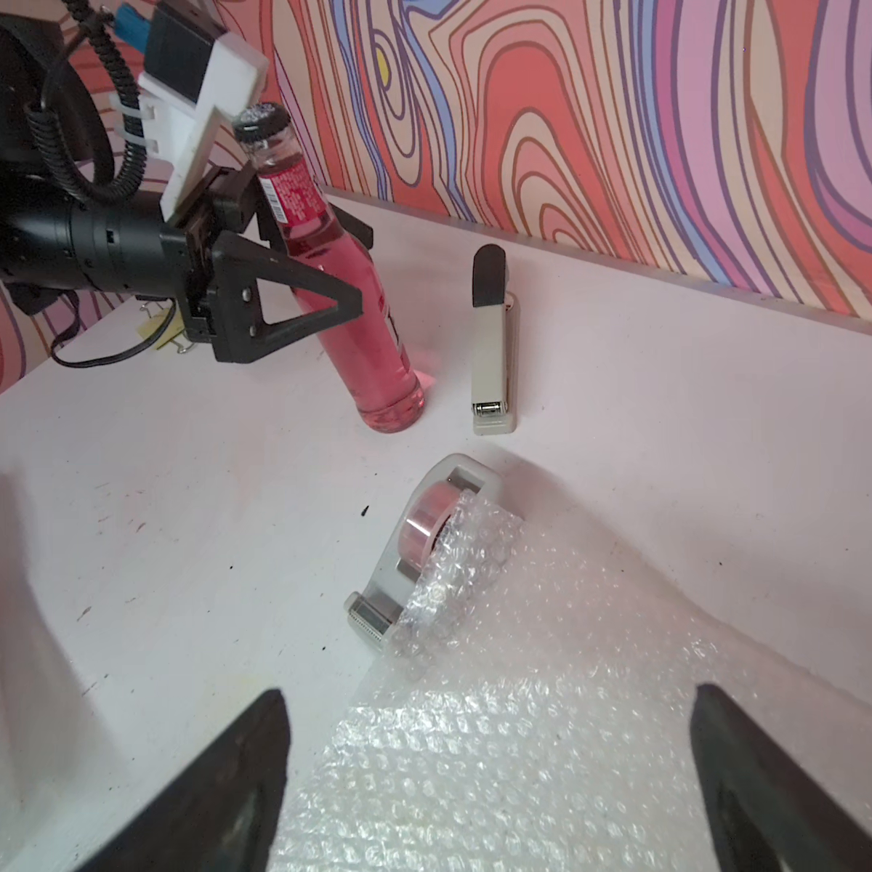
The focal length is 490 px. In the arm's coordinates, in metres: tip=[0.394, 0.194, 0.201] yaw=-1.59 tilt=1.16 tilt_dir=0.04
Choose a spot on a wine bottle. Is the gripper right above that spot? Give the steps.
Wine bottle: pixel (376, 367)
Where the gripper would land: (551, 809)
Offset right in the picture ≈ -0.105 m
Offset up in the picture ≈ 0.232 m
Picture right, in the arm's axes = (cos(yaw), sin(yaw)) = (cos(-1.59), sin(-1.59)) = (-0.019, -1.000)
Picture up, in the arm's axes = (-sin(yaw), cos(yaw)) = (1.000, -0.019)
Move = offset right * picture right + offset up * picture up = -0.105 * (-0.019, -1.000) + 0.232 * (1.000, -0.019) = (0.234, 0.101) m
New position = tip + move = (0.394, 0.194) + (0.234, 0.101) = (0.628, 0.295) m
Length of the move = sqrt(0.234^2 + 0.101^2) = 0.255 m
Lined up (within 0.02 m)? 0.255 >= 0.02, so no
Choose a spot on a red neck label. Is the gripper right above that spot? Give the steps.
Red neck label: pixel (293, 192)
Where the gripper would land: (551, 809)
Offset right in the picture ≈ -0.122 m
Offset up in the picture ≈ 0.253 m
Picture right, in the arm's axes = (cos(yaw), sin(yaw)) = (cos(-1.59), sin(-1.59)) = (-0.019, -1.000)
Picture up, in the arm's axes = (-sin(yaw), cos(yaw)) = (1.000, -0.019)
Move = offset right * picture right + offset up * picture up = -0.122 * (-0.019, -1.000) + 0.253 * (1.000, -0.019) = (0.255, 0.117) m
New position = tip + move = (0.394, 0.194) + (0.255, 0.117) = (0.649, 0.311) m
Length of the move = sqrt(0.255^2 + 0.117^2) = 0.281 m
Lined up (within 0.02 m)? 0.281 >= 0.02, so no
